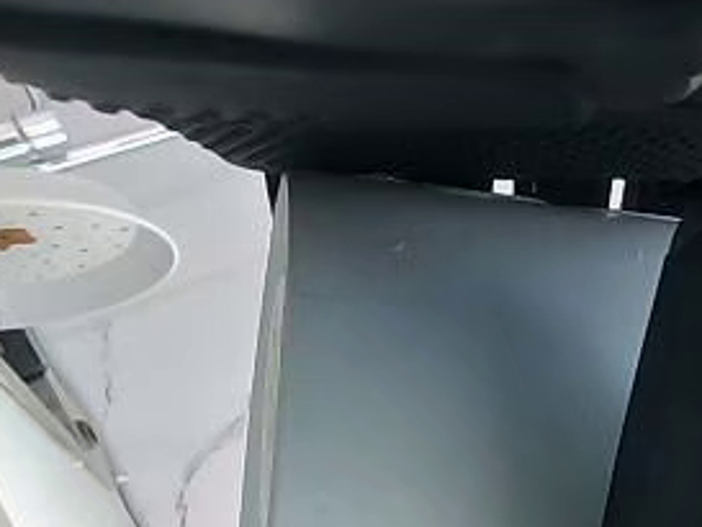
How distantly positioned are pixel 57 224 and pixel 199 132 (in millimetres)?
441

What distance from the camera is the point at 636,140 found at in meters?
0.075

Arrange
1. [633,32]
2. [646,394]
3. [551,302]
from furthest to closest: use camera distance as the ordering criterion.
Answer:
1. [551,302]
2. [646,394]
3. [633,32]

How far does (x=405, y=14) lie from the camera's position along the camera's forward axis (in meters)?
0.056

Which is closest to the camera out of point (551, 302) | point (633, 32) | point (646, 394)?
point (633, 32)

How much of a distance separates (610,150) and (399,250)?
0.030 metres

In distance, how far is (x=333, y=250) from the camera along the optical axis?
96mm

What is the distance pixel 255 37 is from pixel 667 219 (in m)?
0.058

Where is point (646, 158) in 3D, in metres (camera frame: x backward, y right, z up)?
(-0.077, 0.031, 0.011)

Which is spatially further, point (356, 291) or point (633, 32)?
point (356, 291)

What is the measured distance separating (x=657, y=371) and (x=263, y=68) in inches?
1.80

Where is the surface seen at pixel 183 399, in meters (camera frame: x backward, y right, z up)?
(-0.793, -0.153, -0.131)

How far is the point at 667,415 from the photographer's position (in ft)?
0.233

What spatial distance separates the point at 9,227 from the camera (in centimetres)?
48.9

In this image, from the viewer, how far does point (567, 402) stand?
0.093m

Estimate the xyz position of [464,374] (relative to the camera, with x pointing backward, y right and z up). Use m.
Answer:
(-0.095, 0.014, -0.014)

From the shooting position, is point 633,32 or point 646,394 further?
point 646,394

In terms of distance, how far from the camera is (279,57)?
0.201ft

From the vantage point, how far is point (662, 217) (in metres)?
0.094

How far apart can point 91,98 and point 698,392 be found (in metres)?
0.057

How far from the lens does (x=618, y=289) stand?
95 mm
